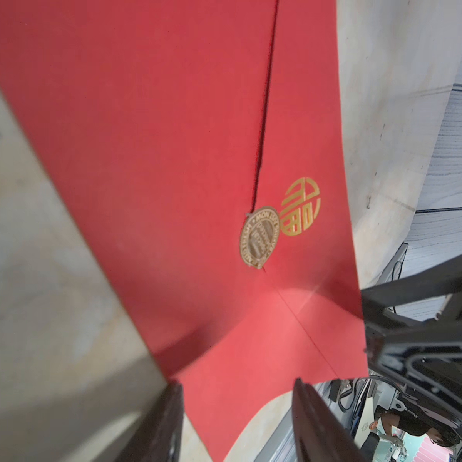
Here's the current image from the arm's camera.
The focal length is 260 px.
(1) Getting the red envelope to the gold emblem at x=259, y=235 means moving it which way on screen, right or left?
A) right B) left
Solution: A) right
(2) Relative to the camera, is the red envelope closer or farther than the gold emblem?
A) closer B) farther
Solution: A) closer
(3) To be placed on the red envelope, does the gold emblem have to go down or up in the frame?
A) up B) down
Solution: A) up
